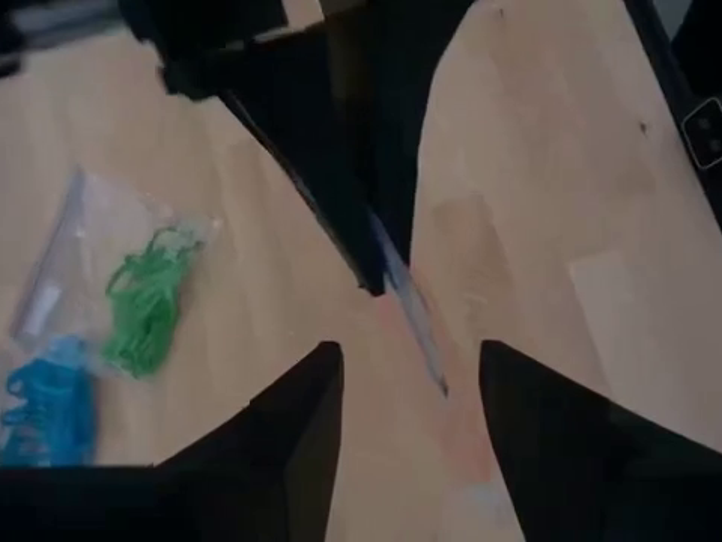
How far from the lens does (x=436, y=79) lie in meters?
0.420

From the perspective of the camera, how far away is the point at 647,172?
0.380 metres

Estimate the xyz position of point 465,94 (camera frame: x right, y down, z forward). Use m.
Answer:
(0.089, -0.151, 0.413)

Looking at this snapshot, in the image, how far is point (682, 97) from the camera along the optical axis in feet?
1.247

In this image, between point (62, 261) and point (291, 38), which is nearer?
point (291, 38)

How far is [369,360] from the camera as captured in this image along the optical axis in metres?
0.392

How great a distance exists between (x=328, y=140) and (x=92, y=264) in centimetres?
41.2

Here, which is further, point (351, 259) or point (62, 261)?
point (62, 261)

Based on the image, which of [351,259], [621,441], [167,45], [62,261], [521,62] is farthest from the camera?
[62,261]

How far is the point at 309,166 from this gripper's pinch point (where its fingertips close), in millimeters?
50

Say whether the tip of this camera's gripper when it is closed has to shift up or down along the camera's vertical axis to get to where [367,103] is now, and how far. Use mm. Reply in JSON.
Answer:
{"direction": "up", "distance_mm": 58}

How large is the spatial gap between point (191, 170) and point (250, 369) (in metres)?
0.186

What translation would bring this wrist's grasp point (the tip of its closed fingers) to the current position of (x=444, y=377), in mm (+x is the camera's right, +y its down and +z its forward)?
(53, 63, 271)

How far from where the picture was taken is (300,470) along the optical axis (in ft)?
0.216

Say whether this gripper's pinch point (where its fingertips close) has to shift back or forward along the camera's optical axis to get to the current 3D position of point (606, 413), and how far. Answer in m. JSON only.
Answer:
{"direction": "back", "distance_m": 0.039}

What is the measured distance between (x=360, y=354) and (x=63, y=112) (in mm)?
371

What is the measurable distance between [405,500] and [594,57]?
0.391 m

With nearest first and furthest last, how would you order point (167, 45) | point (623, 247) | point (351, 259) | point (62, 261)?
1. point (167, 45)
2. point (351, 259)
3. point (623, 247)
4. point (62, 261)

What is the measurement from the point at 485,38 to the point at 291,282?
26.8 cm

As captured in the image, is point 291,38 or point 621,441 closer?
point 621,441

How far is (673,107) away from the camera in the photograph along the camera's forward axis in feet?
1.256

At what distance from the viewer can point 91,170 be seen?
46.0 centimetres

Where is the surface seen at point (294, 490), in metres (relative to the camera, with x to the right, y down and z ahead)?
(-0.009, 0.029, 0.064)

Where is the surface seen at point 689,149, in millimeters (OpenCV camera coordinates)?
(258, -95, 374)

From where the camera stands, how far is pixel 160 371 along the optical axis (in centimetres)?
41.9

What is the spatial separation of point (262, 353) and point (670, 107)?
388mm

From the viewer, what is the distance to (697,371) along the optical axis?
1.155ft
